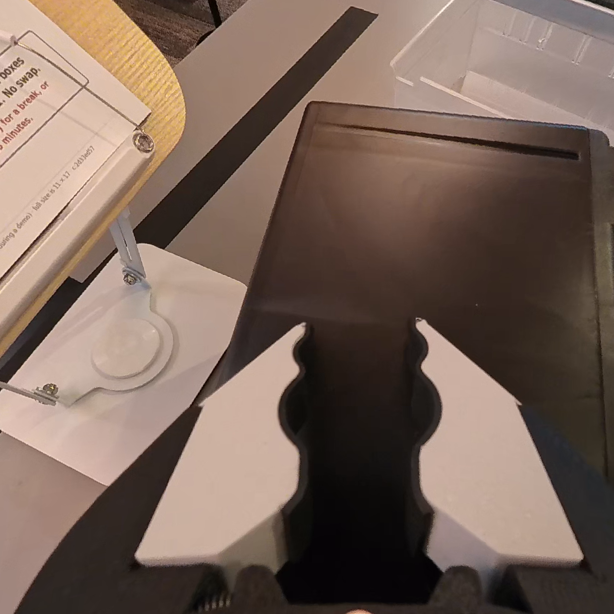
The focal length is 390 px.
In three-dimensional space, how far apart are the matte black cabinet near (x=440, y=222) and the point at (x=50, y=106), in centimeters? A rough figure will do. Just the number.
24
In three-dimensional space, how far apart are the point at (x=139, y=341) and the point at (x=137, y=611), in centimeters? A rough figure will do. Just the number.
38
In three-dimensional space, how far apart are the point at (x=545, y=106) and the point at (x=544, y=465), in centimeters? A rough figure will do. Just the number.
61
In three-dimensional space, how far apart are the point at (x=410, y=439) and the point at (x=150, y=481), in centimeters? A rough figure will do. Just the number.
9
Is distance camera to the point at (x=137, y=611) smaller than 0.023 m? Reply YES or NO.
NO
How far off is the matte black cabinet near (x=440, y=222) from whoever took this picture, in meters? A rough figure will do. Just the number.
0.18
